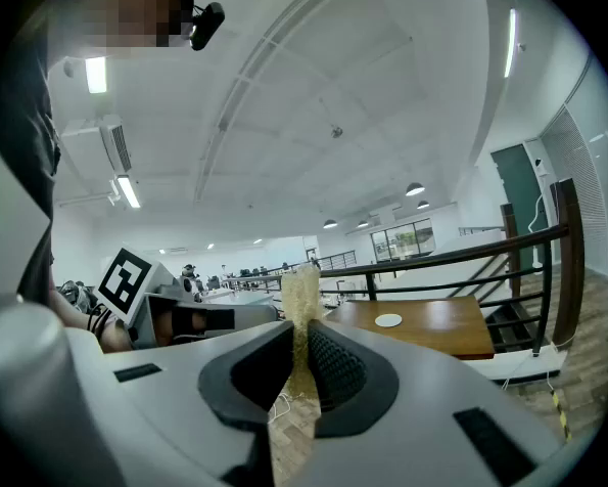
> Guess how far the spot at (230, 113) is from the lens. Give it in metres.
~1.818 metres
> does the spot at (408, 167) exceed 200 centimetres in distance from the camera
yes
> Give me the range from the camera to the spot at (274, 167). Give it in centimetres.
~370.0 centimetres
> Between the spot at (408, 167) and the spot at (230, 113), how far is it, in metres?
~5.193 metres
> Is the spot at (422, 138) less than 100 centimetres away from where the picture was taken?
no
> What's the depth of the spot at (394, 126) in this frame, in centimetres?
~274.6 centimetres
